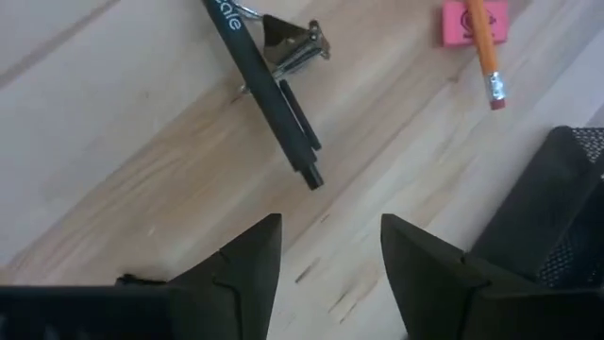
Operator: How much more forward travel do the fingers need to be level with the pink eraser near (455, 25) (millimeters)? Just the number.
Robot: 78
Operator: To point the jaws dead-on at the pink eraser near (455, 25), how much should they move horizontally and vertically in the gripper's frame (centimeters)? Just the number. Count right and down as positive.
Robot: (6.8, -7.1)
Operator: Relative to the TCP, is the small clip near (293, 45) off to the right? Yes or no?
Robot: No
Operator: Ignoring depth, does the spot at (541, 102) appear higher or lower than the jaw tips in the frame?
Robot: Higher
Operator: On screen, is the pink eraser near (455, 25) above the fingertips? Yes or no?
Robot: Yes
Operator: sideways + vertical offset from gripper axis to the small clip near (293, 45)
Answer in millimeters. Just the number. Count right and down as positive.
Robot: (-14, -59)
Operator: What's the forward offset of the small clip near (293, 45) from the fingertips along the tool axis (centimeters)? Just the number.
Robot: 2.0
